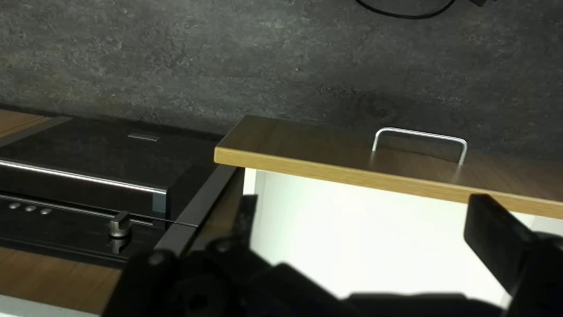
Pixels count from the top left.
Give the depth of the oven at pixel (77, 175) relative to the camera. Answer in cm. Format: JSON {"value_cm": 77.4}
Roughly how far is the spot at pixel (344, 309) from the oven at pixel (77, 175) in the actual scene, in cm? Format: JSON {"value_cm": 81.0}
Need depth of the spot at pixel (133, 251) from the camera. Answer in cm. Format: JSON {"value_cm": 64.4}
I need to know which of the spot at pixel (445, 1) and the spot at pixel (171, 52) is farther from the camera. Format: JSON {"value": "spot at pixel (171, 52)"}
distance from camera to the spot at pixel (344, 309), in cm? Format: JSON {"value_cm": 8.2}
